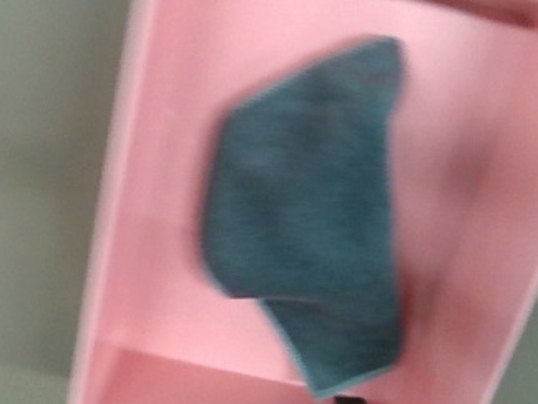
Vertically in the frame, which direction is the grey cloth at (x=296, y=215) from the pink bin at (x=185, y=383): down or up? up
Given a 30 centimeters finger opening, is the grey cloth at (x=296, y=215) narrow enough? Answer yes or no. yes
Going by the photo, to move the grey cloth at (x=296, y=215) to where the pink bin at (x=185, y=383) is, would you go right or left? left
